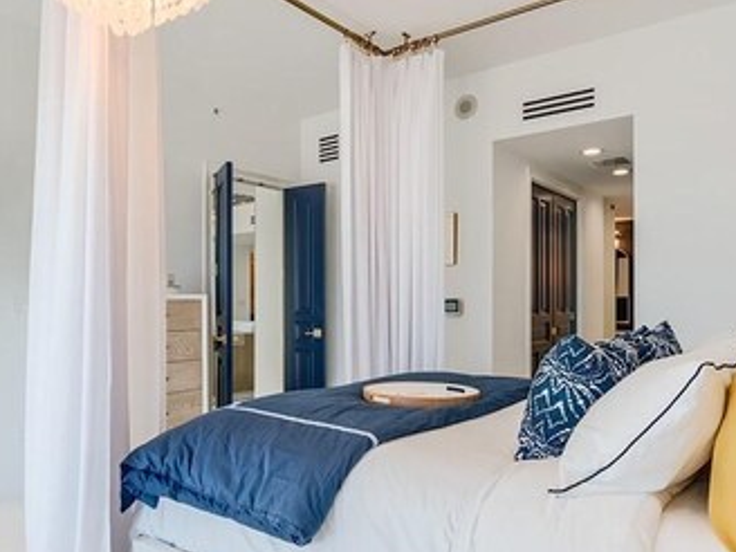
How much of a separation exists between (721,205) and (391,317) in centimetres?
193

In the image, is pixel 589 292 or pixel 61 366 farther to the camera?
pixel 589 292

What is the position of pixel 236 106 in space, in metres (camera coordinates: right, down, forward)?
(-1.06, -1.33, 4.76)

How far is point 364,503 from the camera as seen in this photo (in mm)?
1465

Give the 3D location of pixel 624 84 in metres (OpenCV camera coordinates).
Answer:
(1.50, -1.14, 3.99)

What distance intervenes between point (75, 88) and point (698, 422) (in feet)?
6.54

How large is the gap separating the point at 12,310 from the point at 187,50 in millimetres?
1959

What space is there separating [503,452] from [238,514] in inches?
28.4

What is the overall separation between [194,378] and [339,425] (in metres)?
2.51

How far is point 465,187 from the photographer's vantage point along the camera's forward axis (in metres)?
4.53

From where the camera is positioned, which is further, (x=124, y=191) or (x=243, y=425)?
(x=124, y=191)

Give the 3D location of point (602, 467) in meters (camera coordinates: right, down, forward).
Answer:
(0.45, 0.38, 1.27)

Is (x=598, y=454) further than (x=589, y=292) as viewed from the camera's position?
No

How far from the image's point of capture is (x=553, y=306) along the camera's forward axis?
544cm

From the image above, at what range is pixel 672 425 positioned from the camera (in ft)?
4.12

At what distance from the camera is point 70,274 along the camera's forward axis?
6.26 ft

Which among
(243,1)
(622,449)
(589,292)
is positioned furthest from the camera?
(589,292)

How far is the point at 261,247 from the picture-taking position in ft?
17.3

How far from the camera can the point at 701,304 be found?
374cm

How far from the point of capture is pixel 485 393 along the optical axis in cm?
239

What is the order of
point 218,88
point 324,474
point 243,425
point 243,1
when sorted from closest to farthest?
point 324,474 → point 243,425 → point 243,1 → point 218,88

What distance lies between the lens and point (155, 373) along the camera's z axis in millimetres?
2229

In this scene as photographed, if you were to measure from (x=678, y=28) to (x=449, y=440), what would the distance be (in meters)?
3.21
